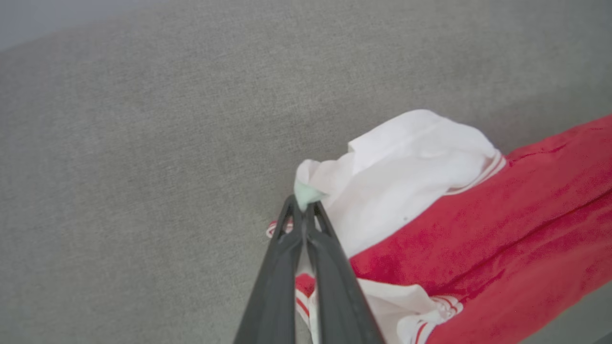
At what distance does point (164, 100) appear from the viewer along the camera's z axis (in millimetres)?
215

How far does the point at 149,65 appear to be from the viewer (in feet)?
0.72

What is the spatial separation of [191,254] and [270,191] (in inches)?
3.45

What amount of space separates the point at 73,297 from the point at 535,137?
1.470ft

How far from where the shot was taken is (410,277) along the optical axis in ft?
0.65

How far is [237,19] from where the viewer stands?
0.742ft

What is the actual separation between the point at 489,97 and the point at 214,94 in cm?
25.8

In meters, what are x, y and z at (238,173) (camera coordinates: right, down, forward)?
(-0.059, 0.009, 0.207)

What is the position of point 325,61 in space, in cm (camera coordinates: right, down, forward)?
(1.9, -9.5, 21.9)

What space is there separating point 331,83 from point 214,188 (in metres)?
0.14

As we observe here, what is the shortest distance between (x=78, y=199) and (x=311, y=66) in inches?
9.74

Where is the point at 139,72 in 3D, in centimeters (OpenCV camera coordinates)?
(-15.8, -8.6, 21.9)

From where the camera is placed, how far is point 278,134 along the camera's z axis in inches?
8.28

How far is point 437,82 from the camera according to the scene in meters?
0.22

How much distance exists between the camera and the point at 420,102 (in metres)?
0.21

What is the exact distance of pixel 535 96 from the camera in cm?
22.1

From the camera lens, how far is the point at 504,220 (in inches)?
7.87

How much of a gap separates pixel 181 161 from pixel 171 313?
0.13m
